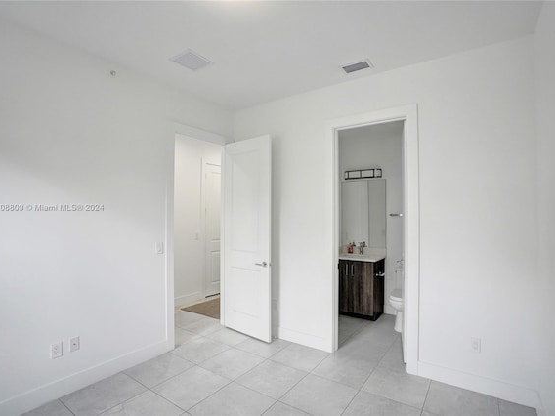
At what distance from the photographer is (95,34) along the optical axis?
2.28 m

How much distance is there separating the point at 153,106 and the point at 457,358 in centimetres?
356

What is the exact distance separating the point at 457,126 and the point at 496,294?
135 cm

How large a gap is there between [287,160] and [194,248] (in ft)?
8.37

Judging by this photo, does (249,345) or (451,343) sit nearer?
(451,343)

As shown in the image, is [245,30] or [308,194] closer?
[245,30]

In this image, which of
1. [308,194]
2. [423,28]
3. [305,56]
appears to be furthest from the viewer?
[308,194]

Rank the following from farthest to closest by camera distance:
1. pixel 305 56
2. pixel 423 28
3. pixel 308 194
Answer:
pixel 308 194, pixel 305 56, pixel 423 28

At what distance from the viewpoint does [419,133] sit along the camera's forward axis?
253 centimetres

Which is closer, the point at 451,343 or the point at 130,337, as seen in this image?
the point at 451,343

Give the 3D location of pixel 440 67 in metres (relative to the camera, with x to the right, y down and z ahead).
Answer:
(1.38, -1.19, 2.45)

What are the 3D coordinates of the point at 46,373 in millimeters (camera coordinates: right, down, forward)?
(-1696, 1219, 2271)

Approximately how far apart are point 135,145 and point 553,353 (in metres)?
3.49

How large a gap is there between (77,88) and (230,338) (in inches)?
112

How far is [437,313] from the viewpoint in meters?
2.43

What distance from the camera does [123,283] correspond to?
2751 mm

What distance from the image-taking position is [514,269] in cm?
213

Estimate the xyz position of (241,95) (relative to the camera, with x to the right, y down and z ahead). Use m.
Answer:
(-0.39, -1.27, 3.36)

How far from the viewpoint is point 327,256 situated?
3043 millimetres

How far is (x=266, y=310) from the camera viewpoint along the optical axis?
3.25 meters

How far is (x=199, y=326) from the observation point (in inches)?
149

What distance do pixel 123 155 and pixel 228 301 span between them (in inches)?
79.9

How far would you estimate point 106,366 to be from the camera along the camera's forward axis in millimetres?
2602
